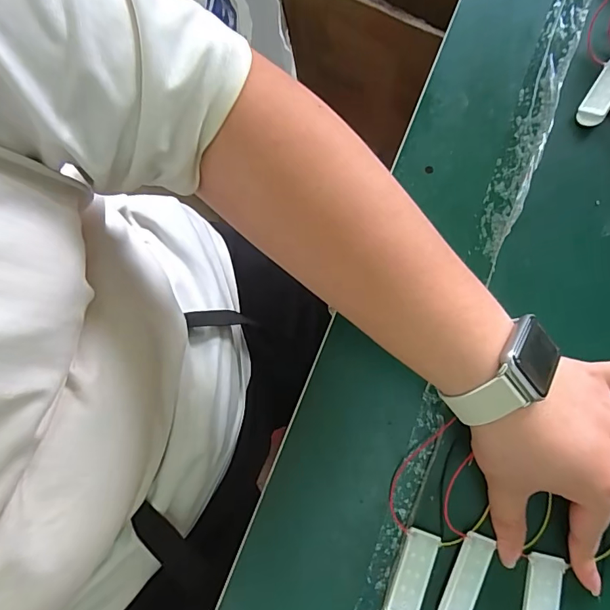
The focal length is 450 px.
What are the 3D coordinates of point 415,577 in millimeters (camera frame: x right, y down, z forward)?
(72, 174, 284)

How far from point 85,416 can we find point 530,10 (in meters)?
0.45

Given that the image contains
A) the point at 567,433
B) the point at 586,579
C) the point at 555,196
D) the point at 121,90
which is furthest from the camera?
the point at 555,196

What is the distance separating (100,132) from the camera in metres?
0.21

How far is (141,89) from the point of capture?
0.21 m

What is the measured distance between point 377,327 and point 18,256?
170 millimetres

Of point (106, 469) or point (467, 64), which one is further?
point (467, 64)

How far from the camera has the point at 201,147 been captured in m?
0.24

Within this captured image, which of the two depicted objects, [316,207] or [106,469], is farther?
[106,469]

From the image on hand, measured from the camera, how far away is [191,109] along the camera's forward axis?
0.22 m

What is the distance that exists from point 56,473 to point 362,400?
185mm

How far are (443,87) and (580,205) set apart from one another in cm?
14.1

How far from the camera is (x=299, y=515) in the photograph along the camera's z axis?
0.30 m

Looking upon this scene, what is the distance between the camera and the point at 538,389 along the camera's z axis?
0.22m

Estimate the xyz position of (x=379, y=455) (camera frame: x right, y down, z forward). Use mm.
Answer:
(52, 102, 305)

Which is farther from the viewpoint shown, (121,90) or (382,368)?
(382,368)

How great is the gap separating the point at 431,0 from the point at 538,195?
759 mm

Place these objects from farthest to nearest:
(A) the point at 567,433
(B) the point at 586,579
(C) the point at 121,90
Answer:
1. (B) the point at 586,579
2. (A) the point at 567,433
3. (C) the point at 121,90

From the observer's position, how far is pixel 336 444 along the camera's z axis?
1.025 ft

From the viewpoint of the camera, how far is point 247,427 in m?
0.43

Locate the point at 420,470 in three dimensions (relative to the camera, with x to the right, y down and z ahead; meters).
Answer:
(0.079, 0.111, 0.297)

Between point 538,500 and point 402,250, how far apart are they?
0.628 feet

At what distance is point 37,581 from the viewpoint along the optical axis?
269 mm
